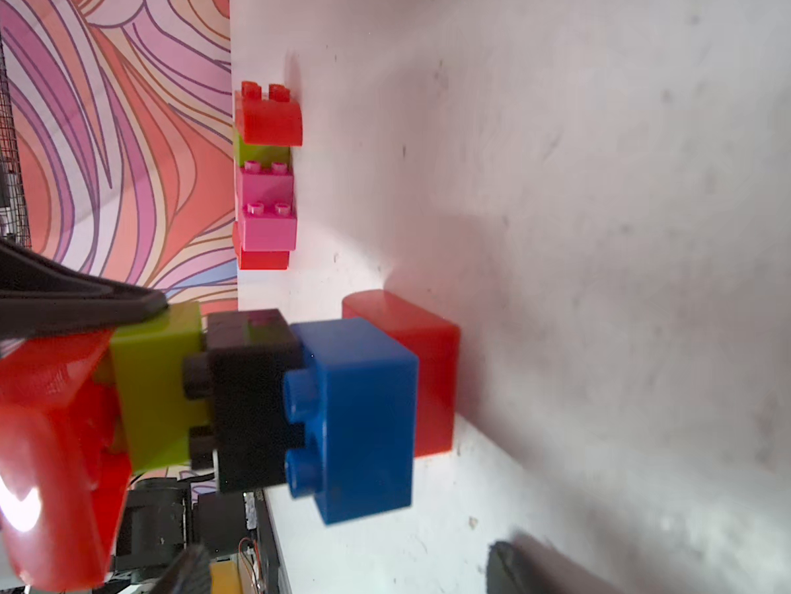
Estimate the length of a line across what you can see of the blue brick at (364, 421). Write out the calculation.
True span ≈ 2.6 cm
Edge pixels: (289, 421), (414, 421)
Span in the image = 414 - 289 = 125 px
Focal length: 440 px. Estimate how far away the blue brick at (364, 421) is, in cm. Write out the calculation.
Distance from the camera = focal length · true span / span in the image = 440 · 2.6 / 125 = 9.2 cm
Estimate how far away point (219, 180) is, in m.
0.69
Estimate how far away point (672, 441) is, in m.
0.06
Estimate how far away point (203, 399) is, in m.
0.11
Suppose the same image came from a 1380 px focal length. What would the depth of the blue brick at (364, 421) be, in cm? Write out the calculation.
Distance from the camera = focal length · true span / span in the image = 1380 · 2.6 / 125 = 28.7 cm
